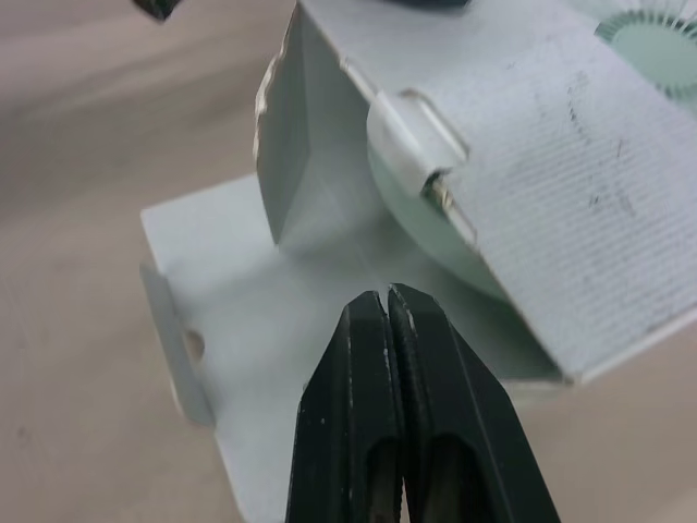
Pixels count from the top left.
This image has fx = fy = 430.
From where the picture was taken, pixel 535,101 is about 4.8 inches away.
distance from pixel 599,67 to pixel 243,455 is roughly 6.9 inches
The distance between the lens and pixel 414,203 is 4.8 inches.
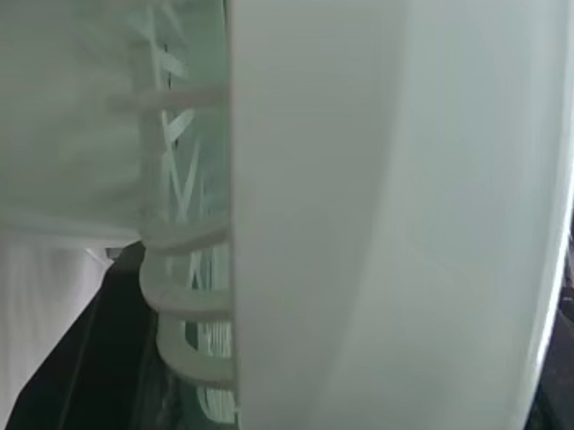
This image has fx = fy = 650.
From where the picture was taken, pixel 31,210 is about 3.7 inches away.
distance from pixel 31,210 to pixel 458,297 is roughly 2.6 inches
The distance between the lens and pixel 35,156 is 3.5 inches.
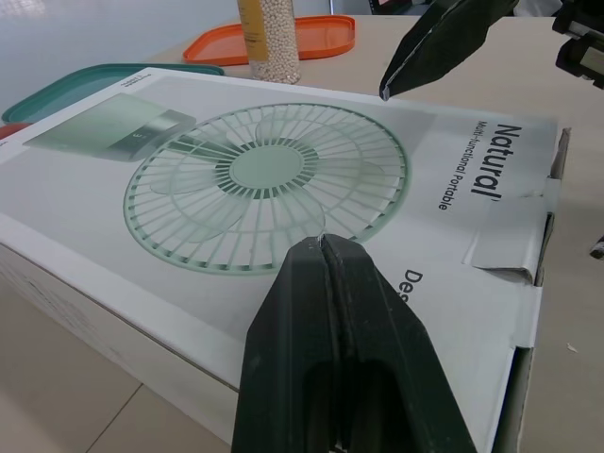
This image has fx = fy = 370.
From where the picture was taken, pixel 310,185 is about 5.5 inches away.
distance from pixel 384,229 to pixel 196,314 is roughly 2.5 inches
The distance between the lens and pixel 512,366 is 3.4 inches.
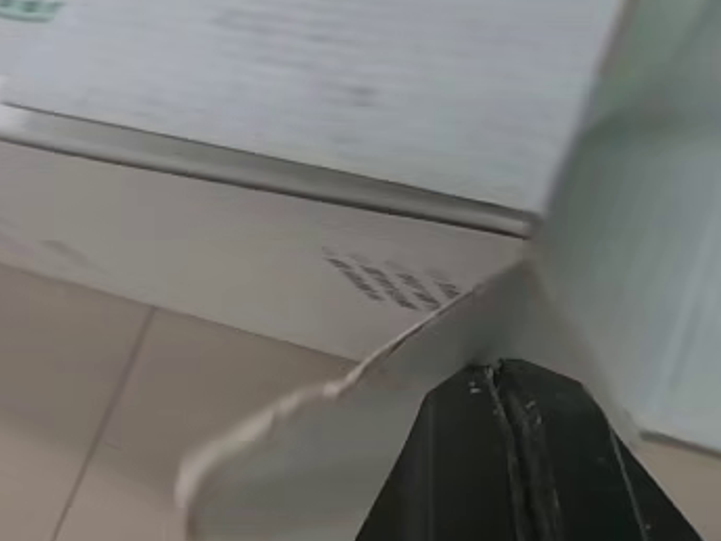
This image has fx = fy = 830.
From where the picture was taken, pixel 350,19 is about 4.5 inches away.
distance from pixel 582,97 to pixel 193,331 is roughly 5.4 inches
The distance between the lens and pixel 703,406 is 5.9 inches.
